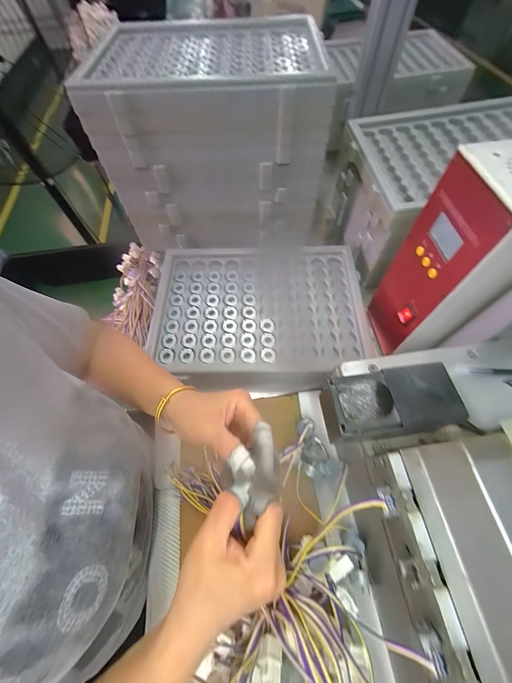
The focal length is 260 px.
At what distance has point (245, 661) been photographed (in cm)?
24.8

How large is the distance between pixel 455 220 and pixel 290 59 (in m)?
0.409

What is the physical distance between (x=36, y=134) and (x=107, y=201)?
87.4cm

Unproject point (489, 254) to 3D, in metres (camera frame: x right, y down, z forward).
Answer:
(0.232, -0.087, 0.260)

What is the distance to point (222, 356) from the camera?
0.463 metres

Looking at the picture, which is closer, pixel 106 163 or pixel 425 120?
pixel 106 163

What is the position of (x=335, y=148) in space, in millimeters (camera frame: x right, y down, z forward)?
(257, -623, 849)

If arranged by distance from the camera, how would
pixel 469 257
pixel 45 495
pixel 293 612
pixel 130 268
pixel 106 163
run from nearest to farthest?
pixel 45 495
pixel 293 612
pixel 469 257
pixel 106 163
pixel 130 268

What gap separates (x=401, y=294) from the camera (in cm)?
41.2

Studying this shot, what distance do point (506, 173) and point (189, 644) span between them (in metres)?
0.459

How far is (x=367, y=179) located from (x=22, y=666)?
67.9cm

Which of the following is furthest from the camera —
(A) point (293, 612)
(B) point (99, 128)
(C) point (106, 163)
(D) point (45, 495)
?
(C) point (106, 163)

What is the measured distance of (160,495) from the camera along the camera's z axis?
1.192 feet

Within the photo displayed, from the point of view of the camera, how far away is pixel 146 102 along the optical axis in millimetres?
394

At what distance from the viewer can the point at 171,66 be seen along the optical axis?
0.438 meters

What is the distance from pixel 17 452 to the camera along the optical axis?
180 millimetres

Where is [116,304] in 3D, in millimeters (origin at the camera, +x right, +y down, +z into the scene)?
(-449, -118, 845)

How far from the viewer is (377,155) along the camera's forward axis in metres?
0.529

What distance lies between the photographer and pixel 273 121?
0.409 metres

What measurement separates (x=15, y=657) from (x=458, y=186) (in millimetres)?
506

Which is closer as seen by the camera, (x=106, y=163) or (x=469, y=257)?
(x=469, y=257)

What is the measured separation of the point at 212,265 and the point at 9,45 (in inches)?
57.32

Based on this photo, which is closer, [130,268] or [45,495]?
[45,495]
